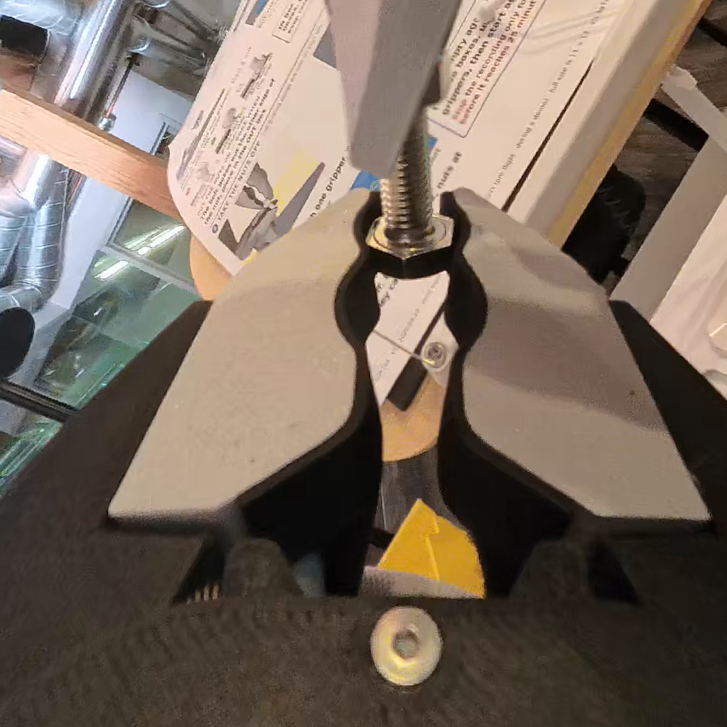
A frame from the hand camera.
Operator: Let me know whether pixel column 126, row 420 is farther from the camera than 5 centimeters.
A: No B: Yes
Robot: B
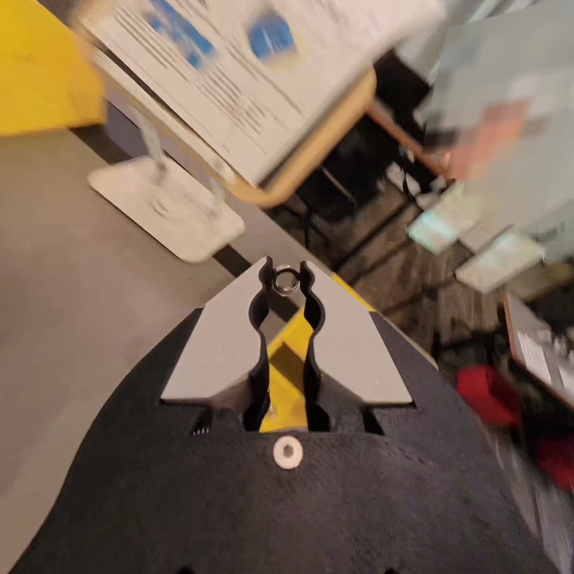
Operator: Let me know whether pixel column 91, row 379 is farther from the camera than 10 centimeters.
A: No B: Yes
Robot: B
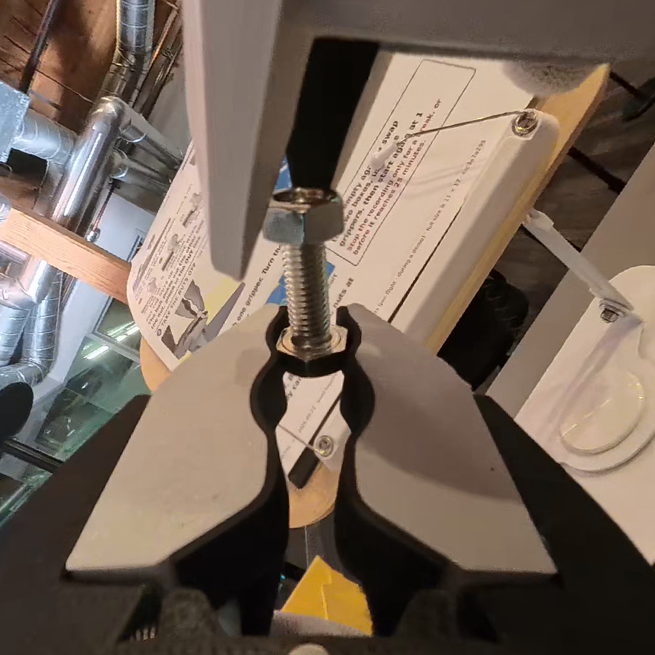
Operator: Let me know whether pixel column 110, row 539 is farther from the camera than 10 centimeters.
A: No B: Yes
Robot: A
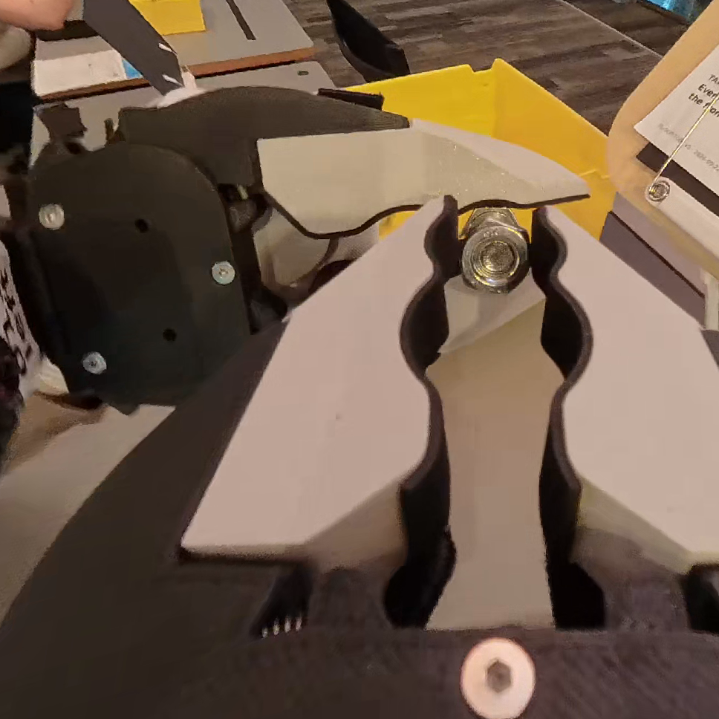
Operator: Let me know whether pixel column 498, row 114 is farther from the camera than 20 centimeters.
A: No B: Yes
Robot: B
